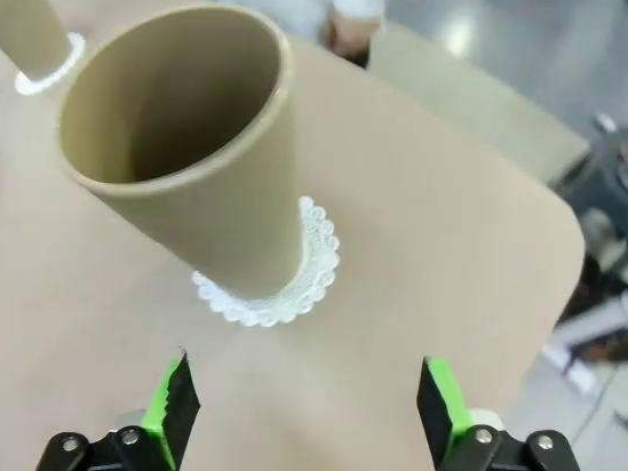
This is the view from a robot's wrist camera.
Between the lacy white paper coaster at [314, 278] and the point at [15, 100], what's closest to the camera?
the lacy white paper coaster at [314, 278]
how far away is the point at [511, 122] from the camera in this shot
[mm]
approx. 1380 millimeters
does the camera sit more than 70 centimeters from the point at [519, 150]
yes
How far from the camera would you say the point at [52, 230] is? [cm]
approx. 29 centimeters
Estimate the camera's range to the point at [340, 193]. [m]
approx. 0.28 meters
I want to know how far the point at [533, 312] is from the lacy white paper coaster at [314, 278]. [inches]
approx. 6 inches
